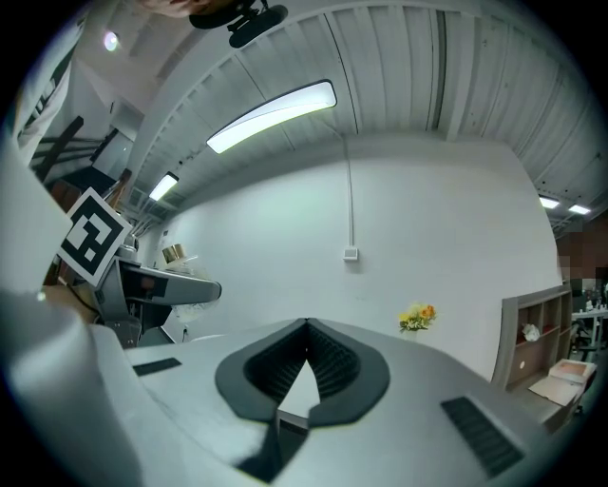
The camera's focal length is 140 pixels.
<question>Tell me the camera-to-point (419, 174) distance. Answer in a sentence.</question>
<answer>In camera coordinates, point (419, 174) has a depth of 0.824 m.</answer>
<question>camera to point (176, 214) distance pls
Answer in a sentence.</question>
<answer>The distance between the lens and point (176, 214) is 2.265 m.</answer>
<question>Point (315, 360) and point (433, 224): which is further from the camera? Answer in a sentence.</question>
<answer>Given point (315, 360) and point (433, 224), the farther one from the lens is point (433, 224).</answer>
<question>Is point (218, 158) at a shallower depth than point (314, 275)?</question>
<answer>no</answer>
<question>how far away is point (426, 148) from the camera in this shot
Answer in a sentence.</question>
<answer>From the viewpoint of this photo, point (426, 148) is 0.855 m away.</answer>
